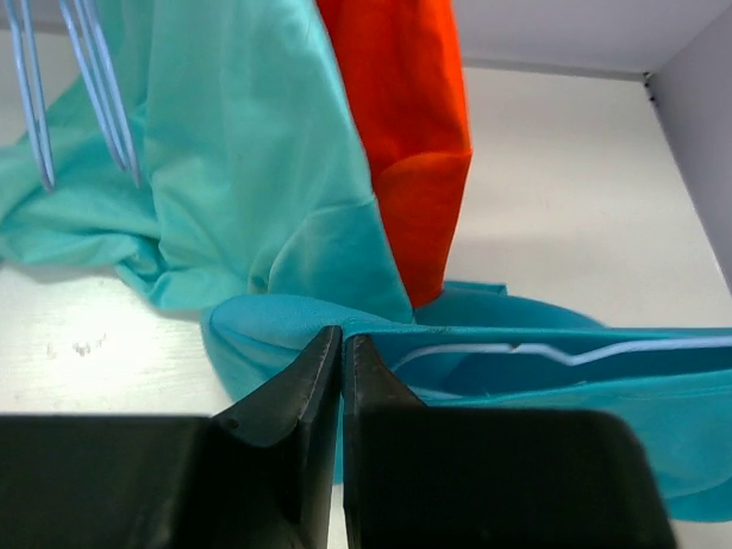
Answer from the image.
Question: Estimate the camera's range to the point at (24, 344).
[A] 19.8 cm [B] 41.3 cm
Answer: [B] 41.3 cm

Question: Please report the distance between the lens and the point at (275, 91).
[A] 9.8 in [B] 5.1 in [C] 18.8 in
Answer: [A] 9.8 in

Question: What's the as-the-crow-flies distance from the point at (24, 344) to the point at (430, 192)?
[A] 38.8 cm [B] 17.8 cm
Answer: [A] 38.8 cm

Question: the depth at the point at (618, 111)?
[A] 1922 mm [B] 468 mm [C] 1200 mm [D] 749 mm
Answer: [D] 749 mm

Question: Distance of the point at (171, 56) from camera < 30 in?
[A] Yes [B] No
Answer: [A] Yes

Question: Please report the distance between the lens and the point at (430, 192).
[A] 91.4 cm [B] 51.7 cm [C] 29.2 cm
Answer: [C] 29.2 cm

